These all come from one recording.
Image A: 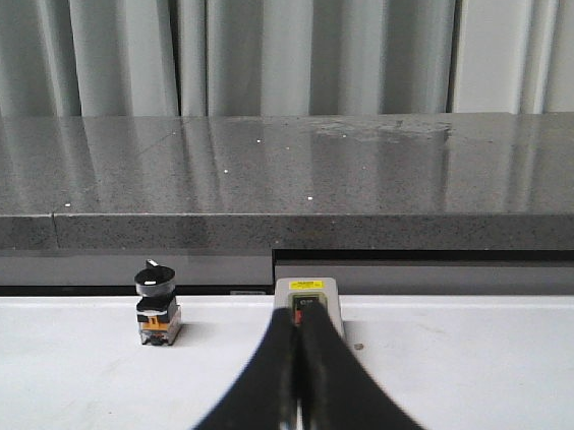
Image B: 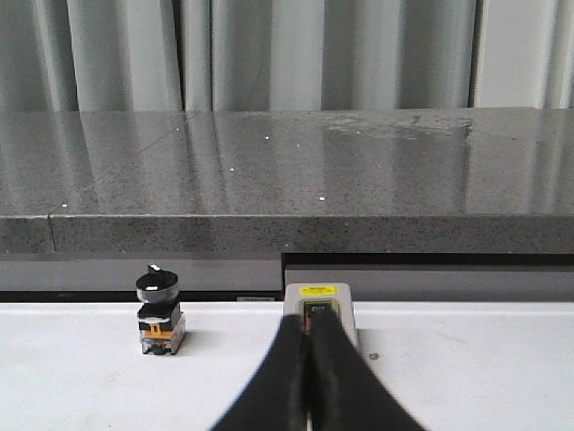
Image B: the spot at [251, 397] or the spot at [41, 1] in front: The spot at [251, 397]
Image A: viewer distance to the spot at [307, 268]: 54.3 cm
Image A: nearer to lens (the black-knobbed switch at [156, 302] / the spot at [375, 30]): The black-knobbed switch at [156, 302]
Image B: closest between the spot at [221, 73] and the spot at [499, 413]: The spot at [499, 413]
